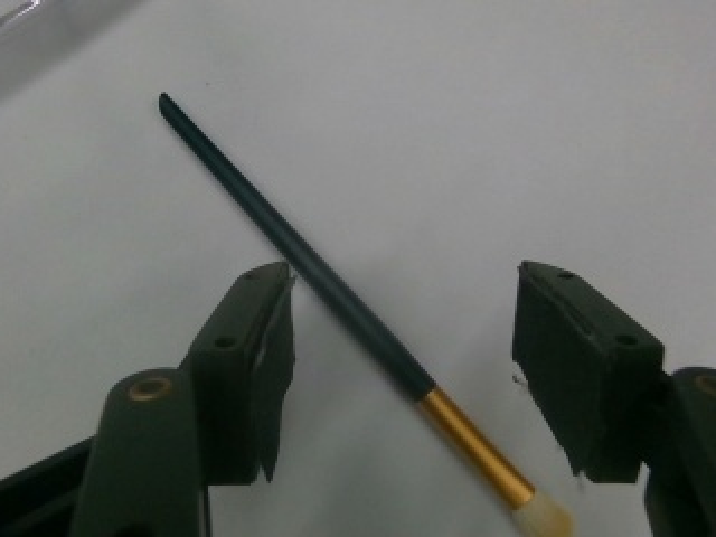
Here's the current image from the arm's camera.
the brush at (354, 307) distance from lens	13.0 cm
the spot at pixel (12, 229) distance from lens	12.5 cm
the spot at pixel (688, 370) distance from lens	6.8 cm
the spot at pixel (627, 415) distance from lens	7.1 cm
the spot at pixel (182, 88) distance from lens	14.1 cm
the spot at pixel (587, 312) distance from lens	7.8 cm
